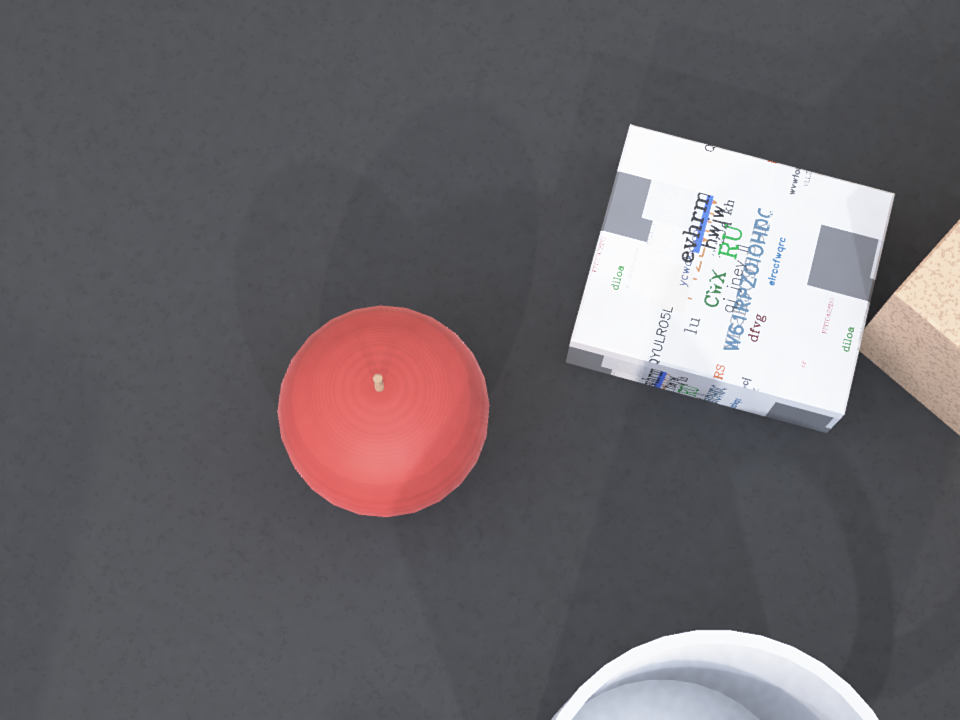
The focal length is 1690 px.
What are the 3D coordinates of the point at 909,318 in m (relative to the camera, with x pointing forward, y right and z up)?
(0.482, 0.122, 0.012)

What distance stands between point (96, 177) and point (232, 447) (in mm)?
100

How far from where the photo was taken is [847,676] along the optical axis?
0.50 metres

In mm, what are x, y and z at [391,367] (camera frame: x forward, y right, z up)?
(468, -24, -2)

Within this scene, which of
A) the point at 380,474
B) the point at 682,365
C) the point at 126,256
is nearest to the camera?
the point at 380,474

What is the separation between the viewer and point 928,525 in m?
0.51

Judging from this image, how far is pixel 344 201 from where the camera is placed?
1.770 feet

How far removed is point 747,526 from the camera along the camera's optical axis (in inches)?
20.22

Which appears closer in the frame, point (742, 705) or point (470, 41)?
point (742, 705)

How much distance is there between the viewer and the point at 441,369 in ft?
1.55

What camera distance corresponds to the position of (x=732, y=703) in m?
0.50

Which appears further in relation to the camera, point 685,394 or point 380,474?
point 685,394

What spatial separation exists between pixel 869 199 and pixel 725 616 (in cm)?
13.3

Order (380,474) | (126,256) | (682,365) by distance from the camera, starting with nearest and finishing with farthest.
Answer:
(380,474) → (682,365) → (126,256)

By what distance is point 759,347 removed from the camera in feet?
1.64

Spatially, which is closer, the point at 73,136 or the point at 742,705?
the point at 742,705

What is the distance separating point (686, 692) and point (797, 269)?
0.13m

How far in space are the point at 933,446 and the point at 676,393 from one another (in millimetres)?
80

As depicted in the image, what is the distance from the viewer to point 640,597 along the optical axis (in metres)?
0.51

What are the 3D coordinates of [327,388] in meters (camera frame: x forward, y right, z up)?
(0.468, -0.042, -0.008)

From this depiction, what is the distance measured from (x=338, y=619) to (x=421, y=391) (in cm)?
8.3

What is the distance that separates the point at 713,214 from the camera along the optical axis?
51.1 centimetres

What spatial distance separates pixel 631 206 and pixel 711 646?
16.0cm
